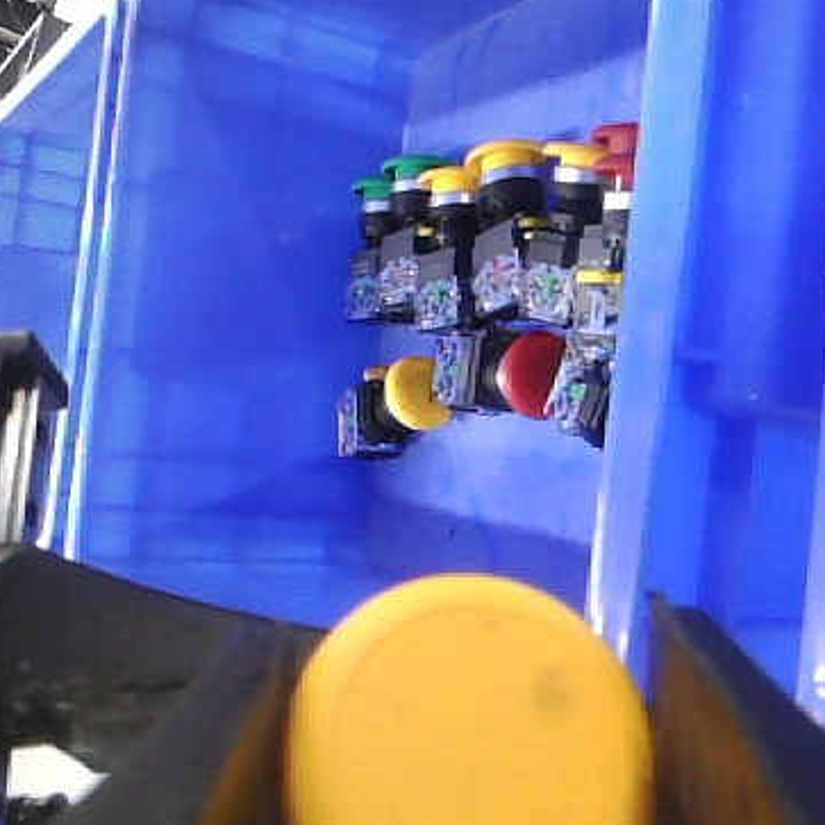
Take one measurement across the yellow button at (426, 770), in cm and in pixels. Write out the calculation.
Real span ≈ 3.3 cm
Opposite edges: (287, 770), (651, 770)
Span in pixels = 651 − 287 = 364 px
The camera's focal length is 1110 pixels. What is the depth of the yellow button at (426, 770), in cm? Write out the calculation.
Distance from the camera = focal length × real span / span in pixels = 1110 × 3.3 / 364 = 10.1 cm
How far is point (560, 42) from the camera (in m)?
0.488
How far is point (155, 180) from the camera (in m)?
0.566
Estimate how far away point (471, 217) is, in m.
0.516
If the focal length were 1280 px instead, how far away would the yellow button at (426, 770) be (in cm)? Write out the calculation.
Distance from the camera = focal length × real span / span in pixels = 1280 × 3.3 / 364 = 11.6 cm
